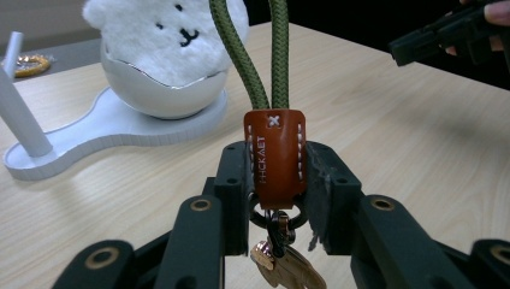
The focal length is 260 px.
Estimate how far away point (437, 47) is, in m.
0.278
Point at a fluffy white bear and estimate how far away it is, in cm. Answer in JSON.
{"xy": [160, 36], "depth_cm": 25.7}
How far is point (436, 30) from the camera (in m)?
0.298
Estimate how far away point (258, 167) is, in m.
0.099
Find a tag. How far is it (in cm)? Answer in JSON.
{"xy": [274, 137], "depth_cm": 9.7}
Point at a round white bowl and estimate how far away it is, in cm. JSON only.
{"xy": [167, 101], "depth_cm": 26.1}
